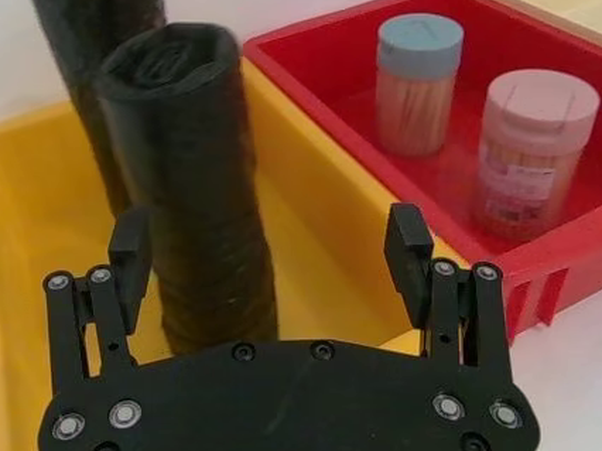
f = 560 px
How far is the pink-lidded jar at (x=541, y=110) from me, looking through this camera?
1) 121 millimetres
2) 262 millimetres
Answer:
2) 262 millimetres
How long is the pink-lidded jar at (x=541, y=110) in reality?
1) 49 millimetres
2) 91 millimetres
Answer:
2) 91 millimetres
